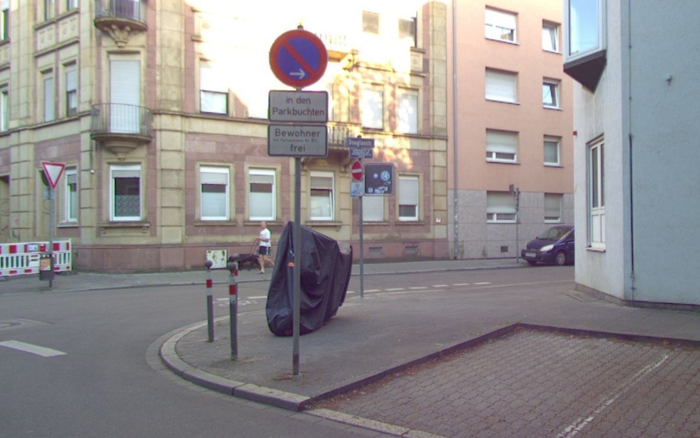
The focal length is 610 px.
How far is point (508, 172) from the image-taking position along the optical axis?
89.4ft

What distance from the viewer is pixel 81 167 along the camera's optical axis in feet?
70.0

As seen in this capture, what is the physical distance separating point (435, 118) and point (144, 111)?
11342 millimetres

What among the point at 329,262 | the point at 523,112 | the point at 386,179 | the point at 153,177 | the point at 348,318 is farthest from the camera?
the point at 523,112

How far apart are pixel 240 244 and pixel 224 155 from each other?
3076 mm

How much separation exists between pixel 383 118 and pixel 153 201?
30.3ft

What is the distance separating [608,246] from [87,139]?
17.1 metres

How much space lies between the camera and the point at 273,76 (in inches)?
240

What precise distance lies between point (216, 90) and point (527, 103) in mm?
14290

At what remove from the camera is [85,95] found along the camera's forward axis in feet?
69.5

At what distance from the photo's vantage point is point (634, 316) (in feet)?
28.5

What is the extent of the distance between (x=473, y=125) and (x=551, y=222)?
21.1 feet

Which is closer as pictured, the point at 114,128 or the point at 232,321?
the point at 232,321

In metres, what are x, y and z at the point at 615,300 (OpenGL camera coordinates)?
(4.62, -1.37, -10.13)

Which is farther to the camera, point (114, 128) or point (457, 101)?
point (457, 101)

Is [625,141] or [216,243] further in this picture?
[216,243]

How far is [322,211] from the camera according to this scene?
23.5 metres

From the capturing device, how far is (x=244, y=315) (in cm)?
1109

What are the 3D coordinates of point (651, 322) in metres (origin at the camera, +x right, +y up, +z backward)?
(4.19, -1.40, -8.06)

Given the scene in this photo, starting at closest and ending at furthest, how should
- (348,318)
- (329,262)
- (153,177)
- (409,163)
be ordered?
1. (329,262)
2. (348,318)
3. (153,177)
4. (409,163)

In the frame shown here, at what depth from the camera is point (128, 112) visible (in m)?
20.9

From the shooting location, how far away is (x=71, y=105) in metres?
22.8

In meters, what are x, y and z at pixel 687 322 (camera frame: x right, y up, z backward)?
(4.67, -1.40, -7.97)
